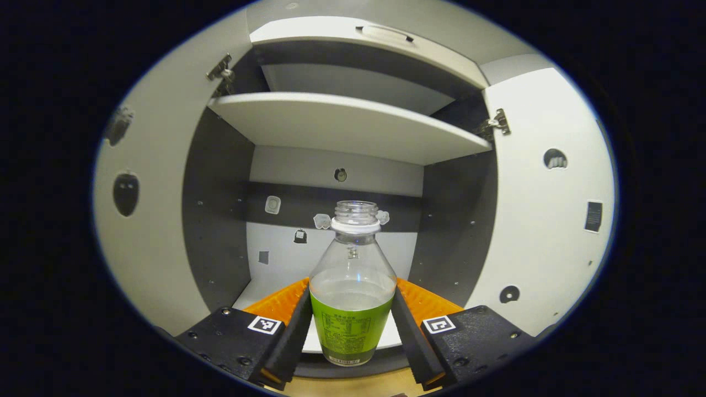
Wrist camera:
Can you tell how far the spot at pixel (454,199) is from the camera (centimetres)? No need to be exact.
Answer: ~36cm
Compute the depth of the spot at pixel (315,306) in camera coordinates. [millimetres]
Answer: ~105mm
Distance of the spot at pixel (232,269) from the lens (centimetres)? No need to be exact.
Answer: ~30cm
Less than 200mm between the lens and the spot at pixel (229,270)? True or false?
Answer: false
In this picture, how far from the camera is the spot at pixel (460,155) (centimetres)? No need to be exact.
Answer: ~33cm
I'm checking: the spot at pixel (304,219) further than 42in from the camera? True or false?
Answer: false
